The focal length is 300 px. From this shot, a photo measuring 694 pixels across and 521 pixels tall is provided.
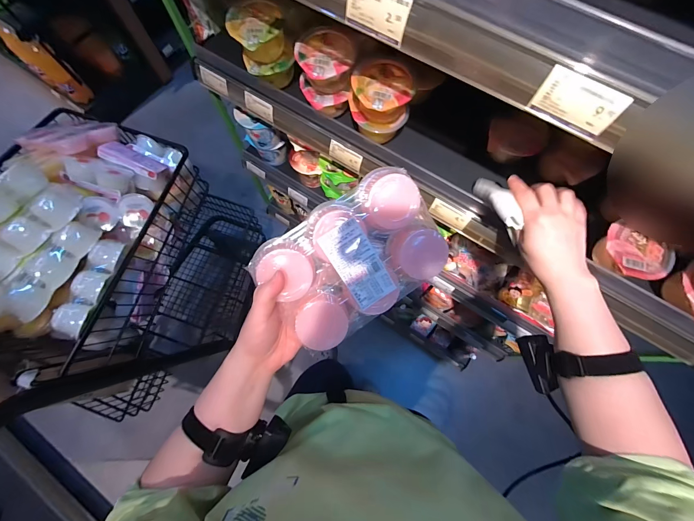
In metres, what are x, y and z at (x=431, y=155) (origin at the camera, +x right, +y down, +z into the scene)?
(0.167, -0.207, 0.584)

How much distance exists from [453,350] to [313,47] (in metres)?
1.272

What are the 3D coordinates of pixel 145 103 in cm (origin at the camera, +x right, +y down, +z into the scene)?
(-133.7, -104.6, 197.3)

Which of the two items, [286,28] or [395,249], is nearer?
[395,249]

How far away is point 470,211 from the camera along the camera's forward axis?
489mm

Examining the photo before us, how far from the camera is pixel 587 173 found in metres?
0.443

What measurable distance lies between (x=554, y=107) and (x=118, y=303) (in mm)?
886

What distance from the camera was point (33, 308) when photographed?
0.527 meters

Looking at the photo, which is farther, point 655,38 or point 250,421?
point 250,421

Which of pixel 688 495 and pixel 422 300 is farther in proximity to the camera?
pixel 422 300

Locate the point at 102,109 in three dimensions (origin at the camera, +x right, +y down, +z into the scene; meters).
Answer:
(-1.509, -0.931, 1.832)

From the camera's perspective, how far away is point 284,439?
0.353m

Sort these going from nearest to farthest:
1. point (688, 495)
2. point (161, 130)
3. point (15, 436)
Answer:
point (688, 495) < point (15, 436) < point (161, 130)

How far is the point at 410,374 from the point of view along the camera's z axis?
1.472 metres

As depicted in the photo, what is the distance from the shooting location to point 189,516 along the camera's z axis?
0.890ft

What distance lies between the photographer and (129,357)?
2.296 ft

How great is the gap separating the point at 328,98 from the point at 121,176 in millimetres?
505

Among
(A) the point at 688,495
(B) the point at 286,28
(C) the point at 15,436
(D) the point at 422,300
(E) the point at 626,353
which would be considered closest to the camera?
(A) the point at 688,495

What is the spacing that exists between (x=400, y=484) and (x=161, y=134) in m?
2.402

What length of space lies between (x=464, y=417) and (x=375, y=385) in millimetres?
425

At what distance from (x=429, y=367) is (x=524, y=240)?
1.195 metres

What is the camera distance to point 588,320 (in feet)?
1.121

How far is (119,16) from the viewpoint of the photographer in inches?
67.55
